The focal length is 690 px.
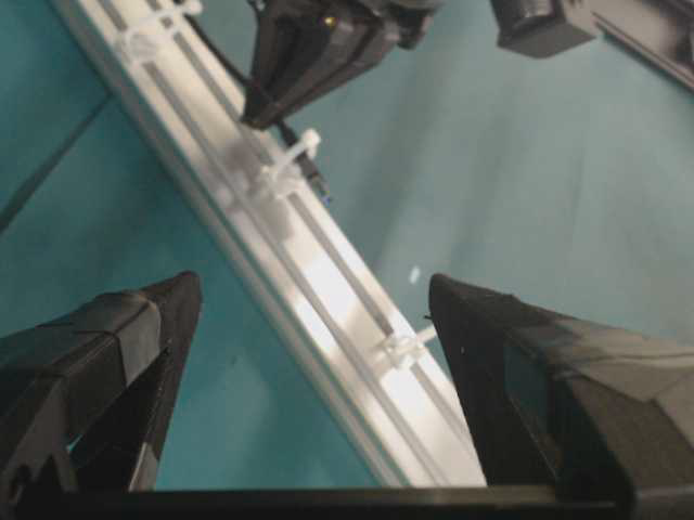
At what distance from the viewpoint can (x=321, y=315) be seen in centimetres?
37.9

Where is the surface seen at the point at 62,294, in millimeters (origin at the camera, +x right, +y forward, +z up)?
(-138, 351, -20)

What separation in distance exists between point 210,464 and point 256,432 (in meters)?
0.029

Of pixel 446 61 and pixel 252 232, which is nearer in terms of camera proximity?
pixel 252 232

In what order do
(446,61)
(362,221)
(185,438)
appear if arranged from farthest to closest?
(446,61) > (362,221) > (185,438)

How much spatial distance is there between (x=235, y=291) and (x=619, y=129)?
1.388 ft

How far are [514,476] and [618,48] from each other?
2.243ft

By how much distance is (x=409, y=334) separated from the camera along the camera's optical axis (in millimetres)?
390

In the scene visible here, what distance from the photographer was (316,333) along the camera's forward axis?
1.210ft

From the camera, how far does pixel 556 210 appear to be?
1.786 feet

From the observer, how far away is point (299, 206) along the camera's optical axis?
16.10 inches

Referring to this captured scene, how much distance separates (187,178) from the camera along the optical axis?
0.396 metres

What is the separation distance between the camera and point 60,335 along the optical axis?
0.105 meters

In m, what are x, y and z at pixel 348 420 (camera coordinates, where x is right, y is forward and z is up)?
(0.008, 0.371, -0.089)

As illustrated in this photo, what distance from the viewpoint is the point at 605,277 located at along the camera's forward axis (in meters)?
0.531

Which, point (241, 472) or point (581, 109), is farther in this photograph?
point (581, 109)

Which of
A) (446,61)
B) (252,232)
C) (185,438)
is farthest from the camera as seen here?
(446,61)

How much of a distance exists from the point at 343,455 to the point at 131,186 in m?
0.193

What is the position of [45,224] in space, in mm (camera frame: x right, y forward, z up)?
(-153, 365, 16)

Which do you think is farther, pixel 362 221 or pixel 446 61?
pixel 446 61

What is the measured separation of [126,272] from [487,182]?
28.3cm

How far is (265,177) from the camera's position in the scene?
1.317 feet

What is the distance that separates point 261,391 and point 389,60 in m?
0.297
